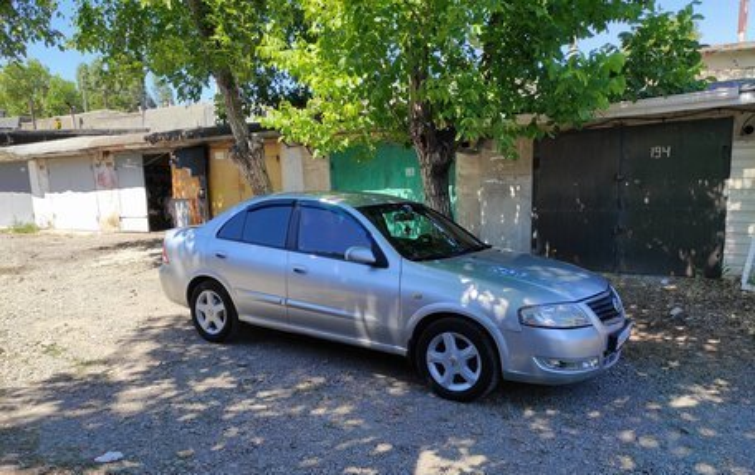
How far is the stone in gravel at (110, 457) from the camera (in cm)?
368.9
